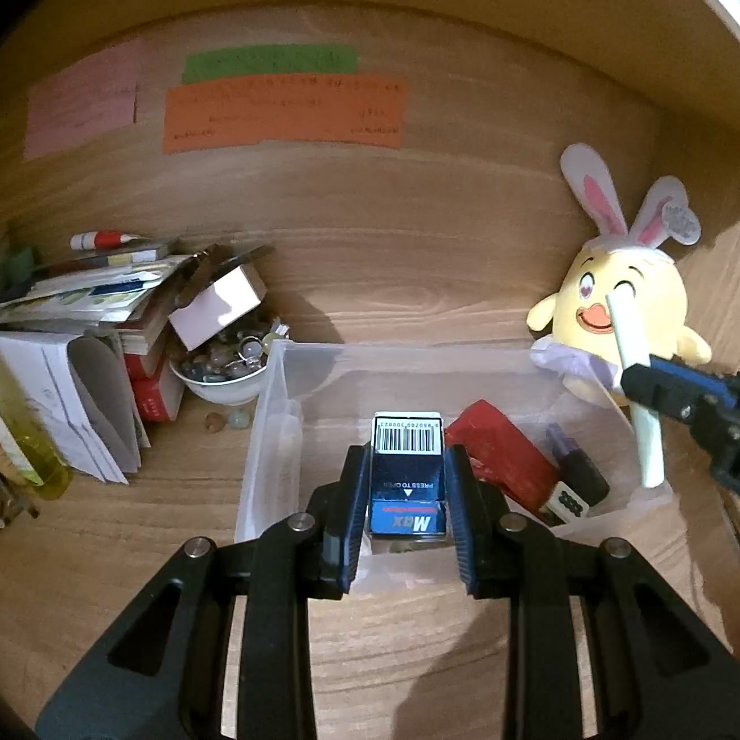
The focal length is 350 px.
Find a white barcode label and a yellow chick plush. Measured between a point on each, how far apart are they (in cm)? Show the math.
White barcode label: at (407, 435), depth ≈ 13.0 cm
Yellow chick plush: at (619, 255), depth ≈ 28.1 cm
Offset across the image ≈ 24.4 cm
Depth offset = 28.1 - 13.0 = 15.1 cm
Straight-line distance = sqrt(offset across the image^2 + depth offset^2) = sqrt(24.4^2 + 15.1^2) = 28.7 cm
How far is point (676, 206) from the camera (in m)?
0.269
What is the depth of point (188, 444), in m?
0.244
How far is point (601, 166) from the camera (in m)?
0.273
